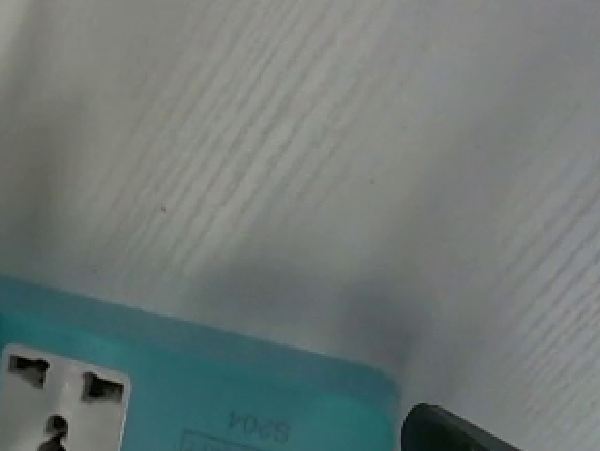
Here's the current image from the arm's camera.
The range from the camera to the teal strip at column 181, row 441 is 0.18 m.
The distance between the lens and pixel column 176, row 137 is 0.21 m.
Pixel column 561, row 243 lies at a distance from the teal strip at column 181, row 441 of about 0.10 m.
